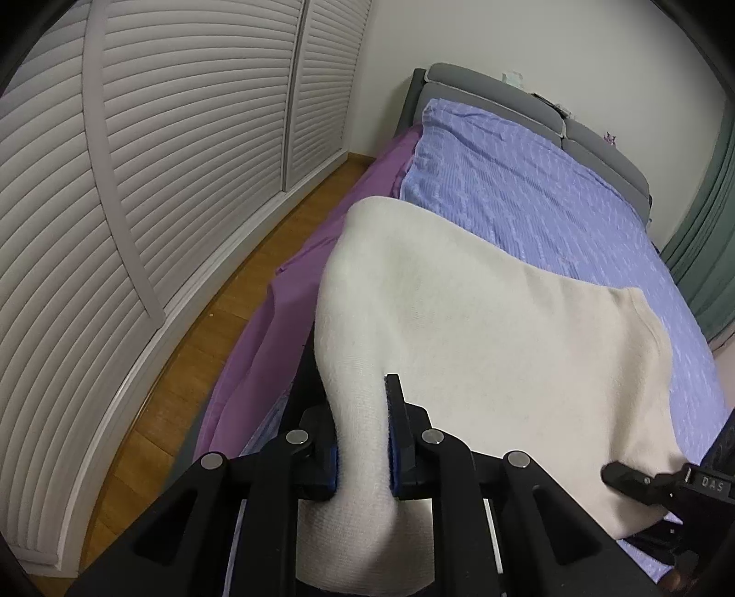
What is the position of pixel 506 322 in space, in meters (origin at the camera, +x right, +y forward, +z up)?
(0.093, 0.167, -0.007)

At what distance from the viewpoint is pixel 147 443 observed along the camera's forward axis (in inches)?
21.57

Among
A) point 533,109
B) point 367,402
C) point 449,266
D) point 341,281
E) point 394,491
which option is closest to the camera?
point 394,491

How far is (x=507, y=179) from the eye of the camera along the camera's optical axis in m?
0.679

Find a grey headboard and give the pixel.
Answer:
[574, 124]

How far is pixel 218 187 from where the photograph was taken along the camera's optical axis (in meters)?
0.750

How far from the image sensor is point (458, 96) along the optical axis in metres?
1.121

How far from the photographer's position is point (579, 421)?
0.145 m

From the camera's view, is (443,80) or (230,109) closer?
(230,109)

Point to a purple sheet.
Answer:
(275, 312)

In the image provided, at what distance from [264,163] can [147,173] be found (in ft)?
1.947

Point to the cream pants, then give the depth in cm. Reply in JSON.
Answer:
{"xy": [482, 312], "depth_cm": 16.4}

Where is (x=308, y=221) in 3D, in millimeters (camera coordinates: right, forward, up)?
(-279, 1313, 447)

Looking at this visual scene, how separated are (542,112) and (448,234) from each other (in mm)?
1728

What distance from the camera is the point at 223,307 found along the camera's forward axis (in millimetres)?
904

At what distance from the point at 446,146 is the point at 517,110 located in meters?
0.895

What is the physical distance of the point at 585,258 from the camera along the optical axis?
0.477m

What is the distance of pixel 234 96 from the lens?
58.8cm

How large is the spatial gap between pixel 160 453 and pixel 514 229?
1009mm

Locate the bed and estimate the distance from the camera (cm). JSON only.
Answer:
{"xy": [528, 193], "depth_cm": 65.1}
